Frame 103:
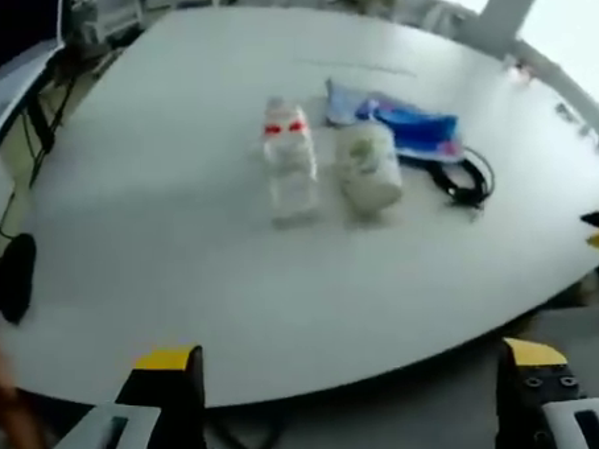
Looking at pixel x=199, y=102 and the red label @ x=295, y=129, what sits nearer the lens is the red label @ x=295, y=129.
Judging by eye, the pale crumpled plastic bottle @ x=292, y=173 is 291mm from the camera.
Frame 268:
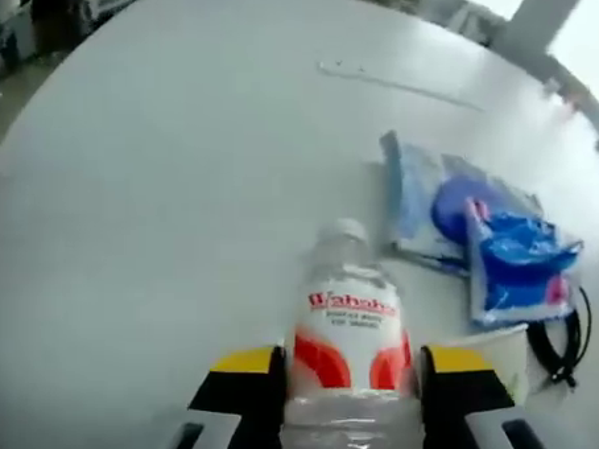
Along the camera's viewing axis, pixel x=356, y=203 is 218mm out.
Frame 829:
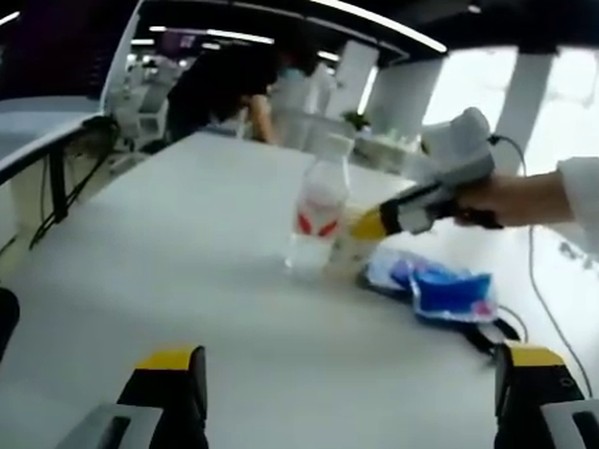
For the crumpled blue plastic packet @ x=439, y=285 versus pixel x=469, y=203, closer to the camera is pixel x=469, y=203.
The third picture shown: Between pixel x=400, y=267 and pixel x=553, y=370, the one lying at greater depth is pixel x=400, y=267.
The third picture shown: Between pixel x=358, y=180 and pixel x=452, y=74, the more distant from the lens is pixel x=452, y=74.
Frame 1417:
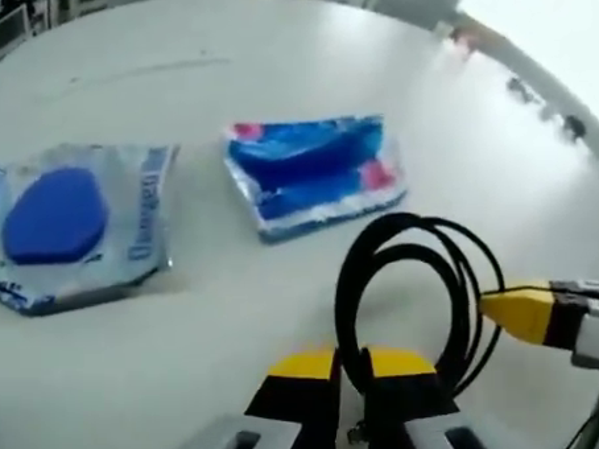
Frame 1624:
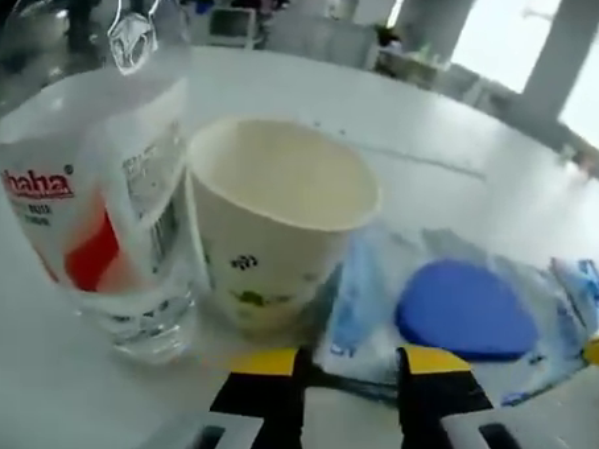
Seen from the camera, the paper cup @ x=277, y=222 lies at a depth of 75mm.
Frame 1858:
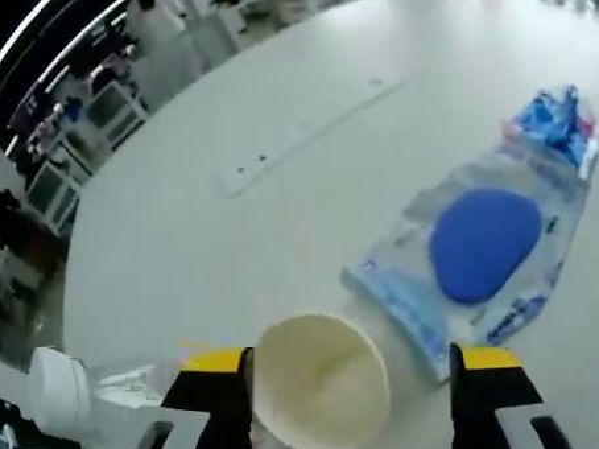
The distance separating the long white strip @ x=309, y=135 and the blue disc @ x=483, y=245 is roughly 250mm.
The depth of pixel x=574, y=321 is 123mm.
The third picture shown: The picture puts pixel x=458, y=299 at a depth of 331mm.
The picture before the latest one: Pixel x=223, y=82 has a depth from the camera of 426mm.
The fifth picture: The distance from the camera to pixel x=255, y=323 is 120mm.
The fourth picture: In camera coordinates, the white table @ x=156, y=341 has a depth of 130mm.
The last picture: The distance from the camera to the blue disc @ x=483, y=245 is 180mm.
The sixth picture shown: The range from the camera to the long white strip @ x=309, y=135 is 351mm.
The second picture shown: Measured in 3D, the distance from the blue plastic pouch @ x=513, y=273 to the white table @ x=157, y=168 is 298mm.
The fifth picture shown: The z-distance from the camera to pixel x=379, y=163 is 294mm.
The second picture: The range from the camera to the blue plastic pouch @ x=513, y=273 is 171mm.
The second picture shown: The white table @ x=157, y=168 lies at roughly 206mm from the camera.
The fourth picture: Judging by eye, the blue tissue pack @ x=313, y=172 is 208mm from the camera.
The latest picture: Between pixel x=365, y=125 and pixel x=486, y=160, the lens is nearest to pixel x=486, y=160.
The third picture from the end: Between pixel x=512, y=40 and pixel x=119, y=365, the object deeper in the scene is pixel x=512, y=40.
